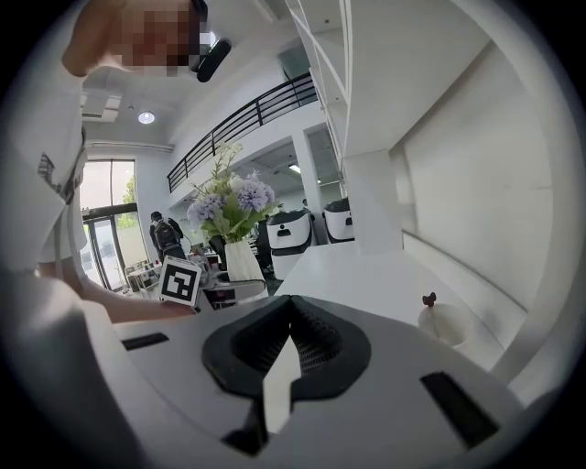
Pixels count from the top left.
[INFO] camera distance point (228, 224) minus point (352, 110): -8.0 cm
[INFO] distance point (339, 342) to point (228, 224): 22.4 cm
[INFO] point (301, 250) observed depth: 158.7 cm
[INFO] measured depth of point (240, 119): 233.2 cm
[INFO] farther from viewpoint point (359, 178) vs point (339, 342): point (359, 178)
